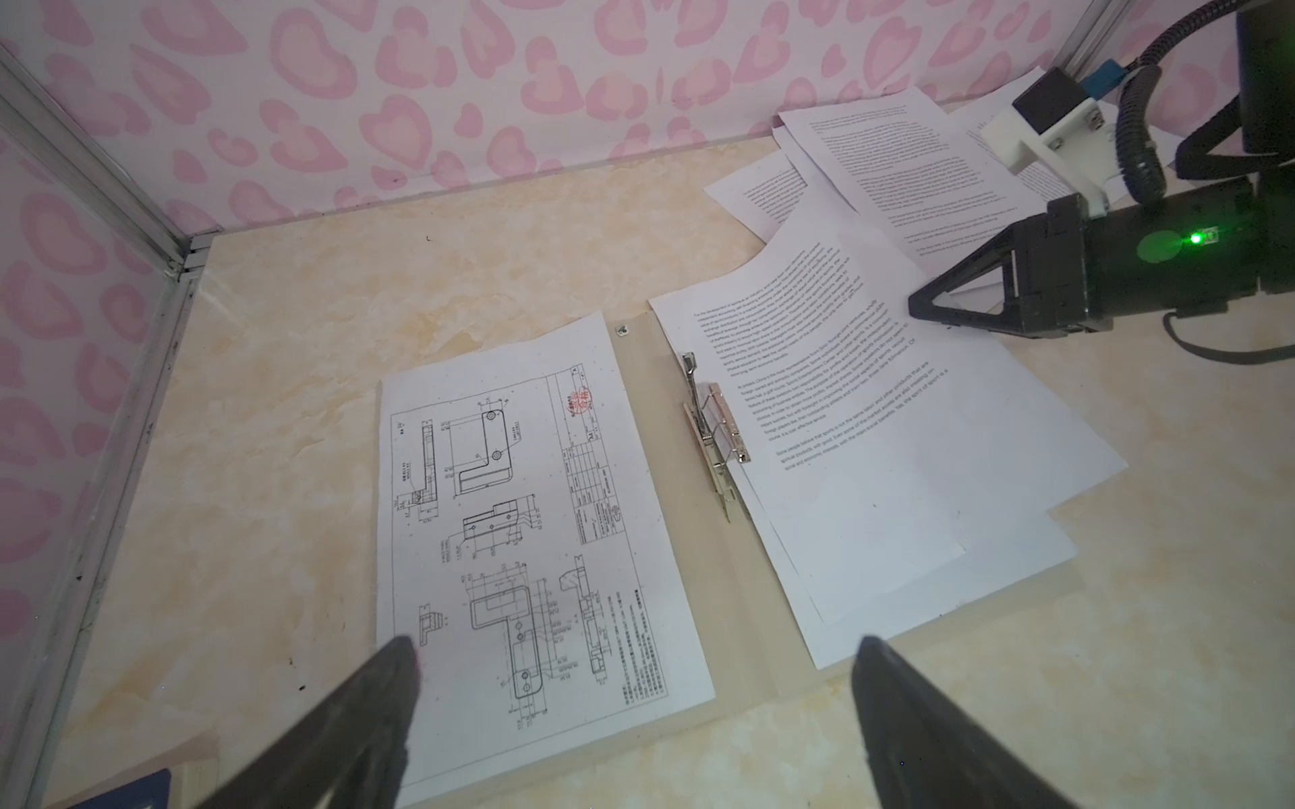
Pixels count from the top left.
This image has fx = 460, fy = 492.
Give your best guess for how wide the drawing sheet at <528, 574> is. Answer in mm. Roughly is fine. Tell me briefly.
I'd estimate 209 mm.
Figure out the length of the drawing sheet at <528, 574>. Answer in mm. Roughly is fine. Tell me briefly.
Roughly 300 mm.
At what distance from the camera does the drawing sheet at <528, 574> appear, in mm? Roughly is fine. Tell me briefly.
Depth: 326 mm.
